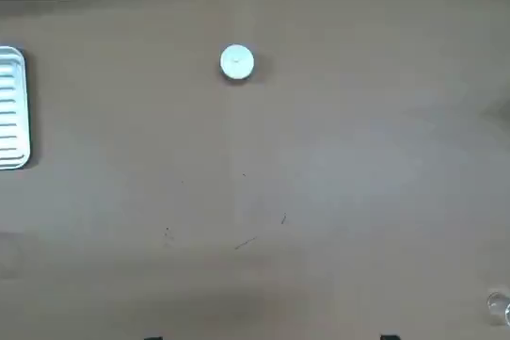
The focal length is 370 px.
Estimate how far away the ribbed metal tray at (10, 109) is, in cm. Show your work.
Actual span ≈ 19.7 cm
Edges: (12, 47), (12, 168)
Apparent span = 168 − 47 = 121 px
Depth = focal length × actual span ÷ apparent span = 370 × 19.7 ÷ 121 = 60.2 cm
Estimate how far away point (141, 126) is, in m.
0.605
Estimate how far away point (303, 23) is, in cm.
60.6
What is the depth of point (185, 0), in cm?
60.5
